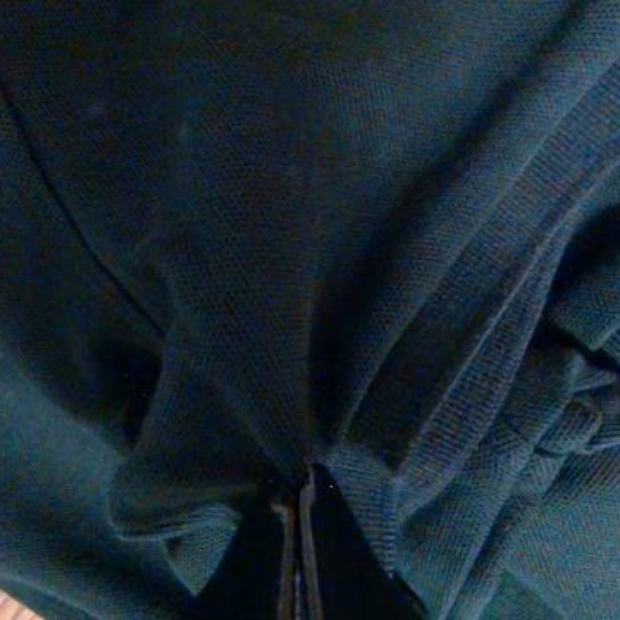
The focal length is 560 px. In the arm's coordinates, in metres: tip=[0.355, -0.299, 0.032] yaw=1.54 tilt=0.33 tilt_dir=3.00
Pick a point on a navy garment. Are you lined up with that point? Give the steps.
Navy garment: pixel (185, 247)
Spot straight below the gripper: (290, 488)
Gap right in the picture: about -0.018 m
Gap up in the picture: about 0.044 m
Picture right, in the arm's axes = (cos(yaw), sin(yaw)) = (cos(1.54), sin(1.54)) = (0.031, 1.000)
Picture up, in the arm's axes = (-sin(yaw), cos(yaw)) = (-1.000, 0.031)
Move = gap right * picture right + gap up * picture up = -0.018 * (0.031, 1.000) + 0.044 * (-1.000, 0.031) = (-0.045, -0.017) m
Target = tip + move = (0.355, -0.299) + (-0.045, -0.017) = (0.310, -0.316) m
Length of the move = sqrt((-0.045)^2 + (-0.017)^2) = 0.048 m
Lined up (within 0.02 m)? 0.048 >= 0.02, so no
